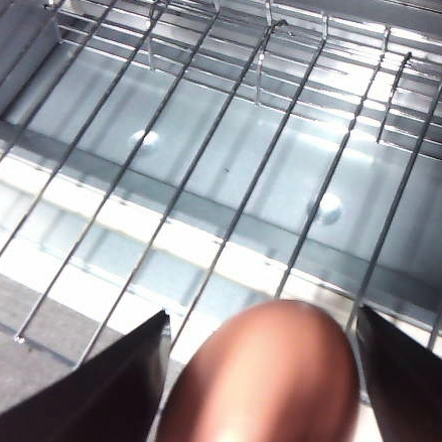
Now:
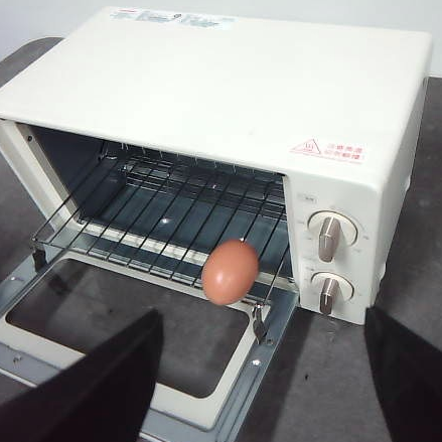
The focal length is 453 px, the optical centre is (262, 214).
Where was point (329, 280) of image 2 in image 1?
out of view
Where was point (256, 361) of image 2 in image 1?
out of view
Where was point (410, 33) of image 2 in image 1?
out of view
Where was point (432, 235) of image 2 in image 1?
out of view
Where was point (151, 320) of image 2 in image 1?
on the gripper
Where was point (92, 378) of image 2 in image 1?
on the gripper
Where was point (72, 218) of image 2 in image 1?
out of view
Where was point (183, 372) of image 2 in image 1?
out of view
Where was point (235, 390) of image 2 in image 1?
out of view
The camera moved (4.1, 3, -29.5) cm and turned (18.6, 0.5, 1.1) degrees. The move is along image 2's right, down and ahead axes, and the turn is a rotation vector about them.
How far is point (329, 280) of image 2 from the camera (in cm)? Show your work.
Same point in image 1: out of view, so can't triangulate
Depth by eye ≈ 36.8 cm
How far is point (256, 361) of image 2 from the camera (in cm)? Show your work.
Same point in image 1: out of view, so can't triangulate
Depth by eye ≈ 37.3 cm
